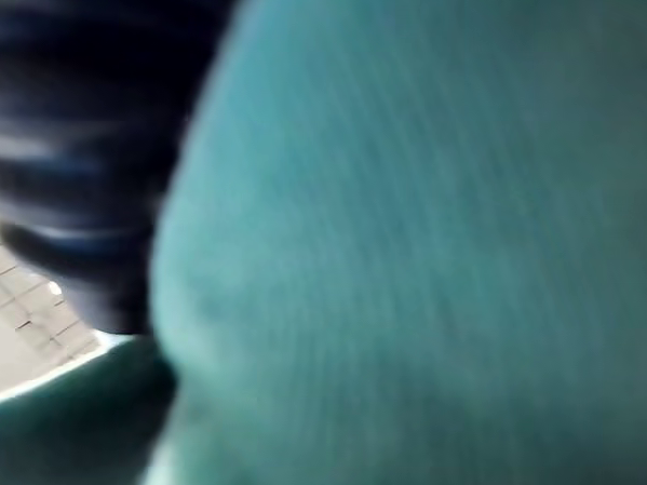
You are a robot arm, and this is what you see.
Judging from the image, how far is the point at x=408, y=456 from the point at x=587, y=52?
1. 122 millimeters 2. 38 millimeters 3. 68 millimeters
3.
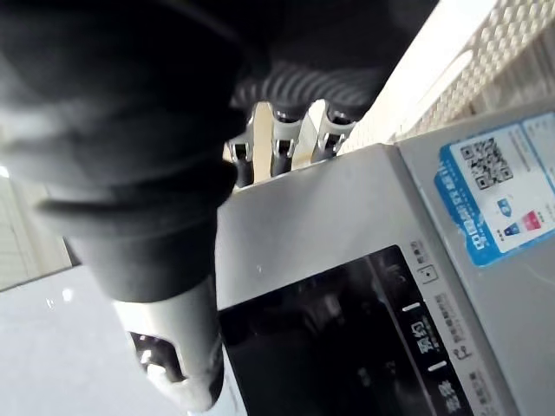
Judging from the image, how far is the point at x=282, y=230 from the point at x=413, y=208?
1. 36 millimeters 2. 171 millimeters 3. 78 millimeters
3.
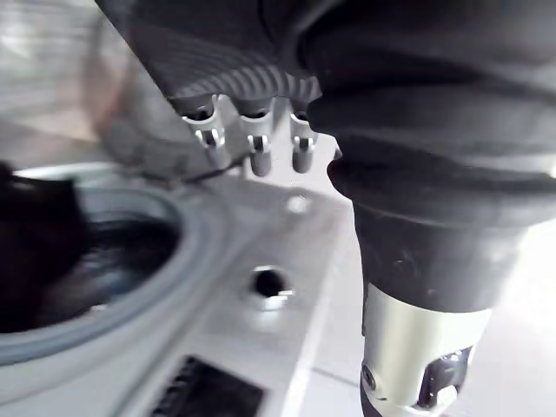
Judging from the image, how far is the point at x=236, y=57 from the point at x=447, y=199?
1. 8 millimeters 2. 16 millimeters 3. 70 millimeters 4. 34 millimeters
3.
